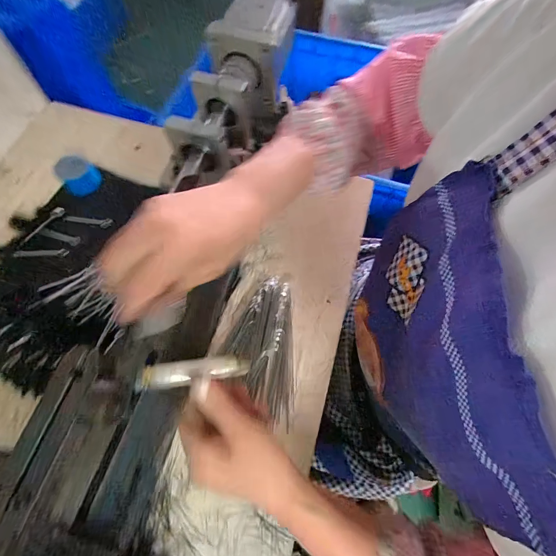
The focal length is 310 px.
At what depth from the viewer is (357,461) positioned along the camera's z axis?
0.412m

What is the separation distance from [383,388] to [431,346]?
0.092 meters

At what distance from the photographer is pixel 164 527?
335mm

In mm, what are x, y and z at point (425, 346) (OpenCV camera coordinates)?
(110, 51, 230)

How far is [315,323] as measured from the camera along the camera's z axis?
16.38 inches

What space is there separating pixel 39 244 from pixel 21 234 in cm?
2.7

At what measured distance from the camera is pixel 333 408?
16.68 inches

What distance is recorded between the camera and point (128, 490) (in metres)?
0.326

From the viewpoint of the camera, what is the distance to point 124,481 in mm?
327

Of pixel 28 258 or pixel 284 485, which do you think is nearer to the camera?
pixel 284 485

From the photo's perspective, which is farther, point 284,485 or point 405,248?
point 405,248

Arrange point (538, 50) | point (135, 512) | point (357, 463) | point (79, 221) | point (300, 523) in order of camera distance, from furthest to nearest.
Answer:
1. point (79, 221)
2. point (357, 463)
3. point (135, 512)
4. point (300, 523)
5. point (538, 50)

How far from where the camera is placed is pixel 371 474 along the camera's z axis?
40.6cm

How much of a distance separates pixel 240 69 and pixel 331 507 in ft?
1.507

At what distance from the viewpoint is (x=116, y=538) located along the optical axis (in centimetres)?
30.9

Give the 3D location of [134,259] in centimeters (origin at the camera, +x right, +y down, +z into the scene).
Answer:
(-9.7, -1.3, 20.9)

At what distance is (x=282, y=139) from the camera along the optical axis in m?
0.284

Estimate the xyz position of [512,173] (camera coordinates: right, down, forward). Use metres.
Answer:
(0.141, -0.063, 0.183)

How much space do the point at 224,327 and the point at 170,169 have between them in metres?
0.213

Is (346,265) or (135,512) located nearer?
(135,512)

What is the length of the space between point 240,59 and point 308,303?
1.036 ft

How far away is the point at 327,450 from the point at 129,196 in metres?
0.473

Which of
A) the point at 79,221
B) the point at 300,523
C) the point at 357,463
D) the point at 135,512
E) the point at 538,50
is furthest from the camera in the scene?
the point at 79,221
